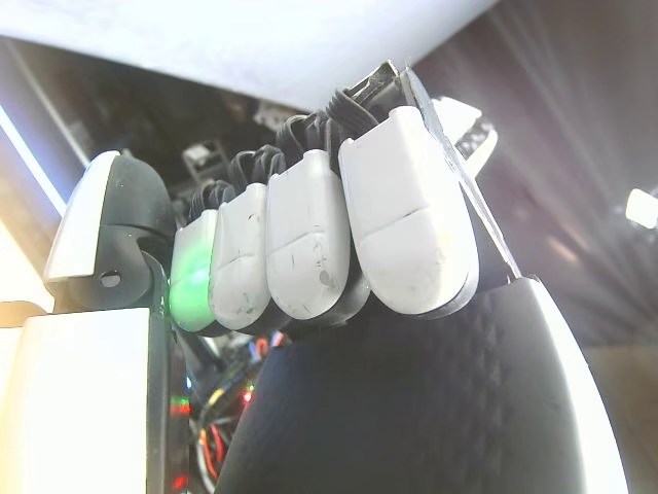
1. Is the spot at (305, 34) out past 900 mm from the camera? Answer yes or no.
No
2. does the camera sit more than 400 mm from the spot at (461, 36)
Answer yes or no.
Yes
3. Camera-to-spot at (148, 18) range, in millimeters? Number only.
282
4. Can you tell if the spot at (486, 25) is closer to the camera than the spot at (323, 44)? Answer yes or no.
No
